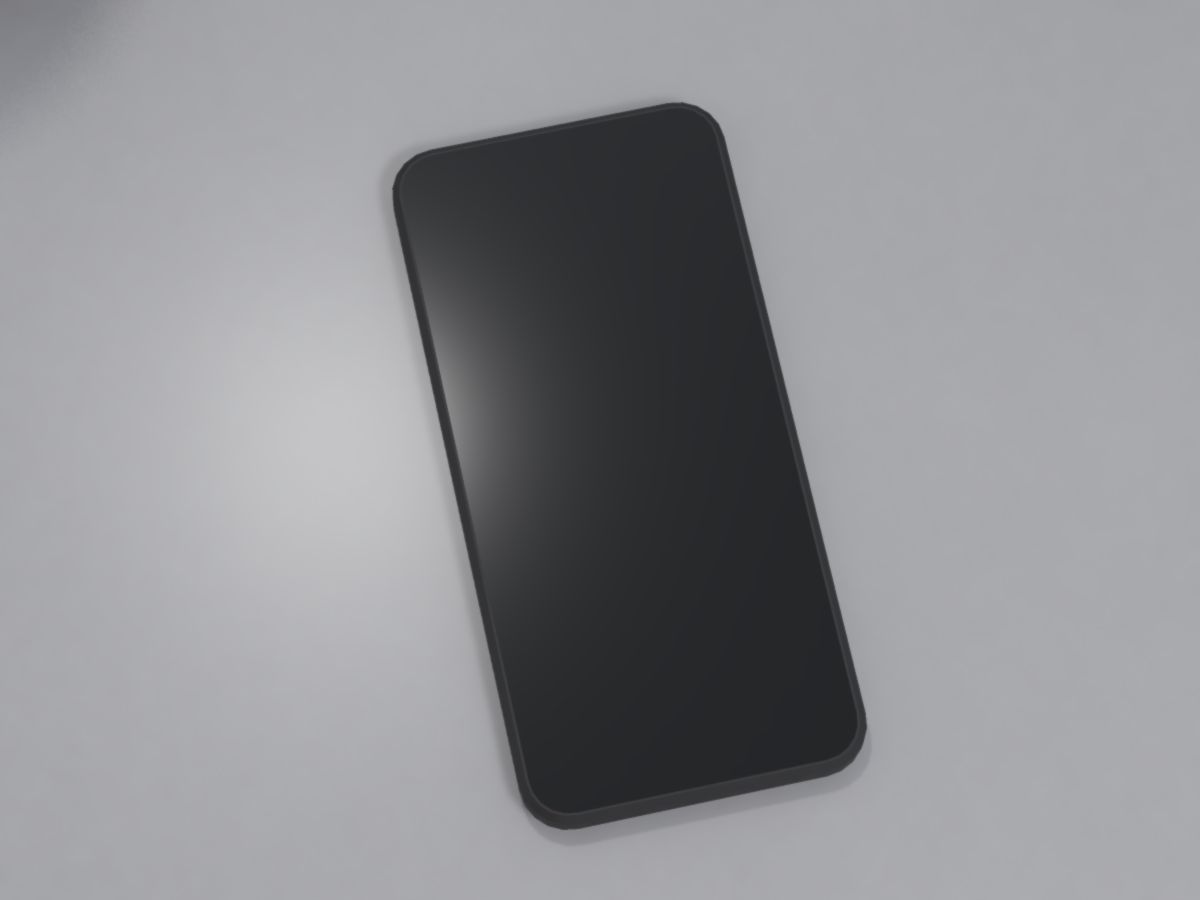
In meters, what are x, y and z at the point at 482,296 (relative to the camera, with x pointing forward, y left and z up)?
(0.787, 0.024, 0.032)

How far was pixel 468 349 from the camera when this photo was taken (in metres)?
0.783

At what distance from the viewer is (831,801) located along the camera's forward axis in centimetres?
76.4

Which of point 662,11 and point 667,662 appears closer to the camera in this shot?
point 667,662

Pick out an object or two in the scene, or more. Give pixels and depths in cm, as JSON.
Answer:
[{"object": "phone", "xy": [626, 467], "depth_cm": 77.6}]

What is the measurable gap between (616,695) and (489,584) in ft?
0.112

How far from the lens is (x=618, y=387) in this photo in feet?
2.563

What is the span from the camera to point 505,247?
2.591 feet

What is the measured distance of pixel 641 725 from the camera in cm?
76.0

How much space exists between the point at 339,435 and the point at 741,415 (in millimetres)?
83

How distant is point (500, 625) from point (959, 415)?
10.6cm

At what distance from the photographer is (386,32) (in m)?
0.813

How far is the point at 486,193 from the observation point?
79.3 cm

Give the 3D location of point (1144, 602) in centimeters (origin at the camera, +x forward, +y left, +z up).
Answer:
(77.8, -11.1, -3.1)

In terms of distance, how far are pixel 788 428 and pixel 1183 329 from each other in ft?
0.285

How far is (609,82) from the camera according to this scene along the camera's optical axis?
2.658 feet

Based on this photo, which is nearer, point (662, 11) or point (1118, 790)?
point (1118, 790)
